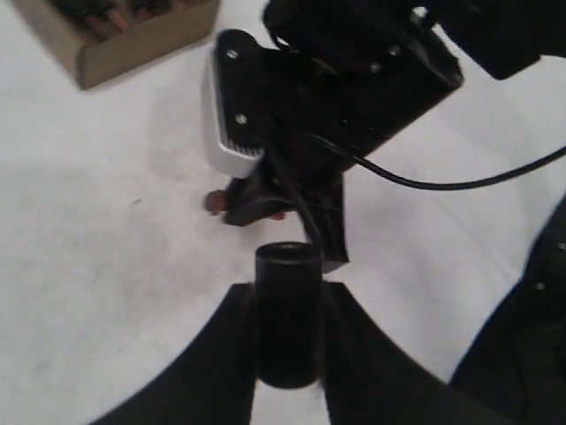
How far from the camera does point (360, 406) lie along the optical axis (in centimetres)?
6.9

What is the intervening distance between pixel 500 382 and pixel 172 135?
368 mm

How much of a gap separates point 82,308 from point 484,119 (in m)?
0.481

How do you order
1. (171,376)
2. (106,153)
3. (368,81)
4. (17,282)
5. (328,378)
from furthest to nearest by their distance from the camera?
1. (106,153)
2. (17,282)
3. (368,81)
4. (328,378)
5. (171,376)

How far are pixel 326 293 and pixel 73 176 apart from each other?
0.975ft

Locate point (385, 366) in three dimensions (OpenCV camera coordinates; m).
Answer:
(0.019, 0.030, 0.076)

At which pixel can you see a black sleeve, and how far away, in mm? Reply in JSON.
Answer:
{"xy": [287, 328], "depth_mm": 104}

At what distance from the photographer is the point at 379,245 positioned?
413 millimetres

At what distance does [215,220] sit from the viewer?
14.51 inches

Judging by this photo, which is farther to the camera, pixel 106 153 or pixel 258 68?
pixel 106 153

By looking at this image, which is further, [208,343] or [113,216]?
[113,216]

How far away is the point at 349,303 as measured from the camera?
0.337 ft

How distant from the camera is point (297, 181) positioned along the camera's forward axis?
25.7cm

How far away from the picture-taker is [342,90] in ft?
0.729

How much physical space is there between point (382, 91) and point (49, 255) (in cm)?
25.9

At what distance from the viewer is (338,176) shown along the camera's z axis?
261 millimetres

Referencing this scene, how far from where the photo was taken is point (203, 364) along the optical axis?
78mm

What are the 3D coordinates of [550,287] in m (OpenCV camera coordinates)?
(0.280, 0.092, 0.447)
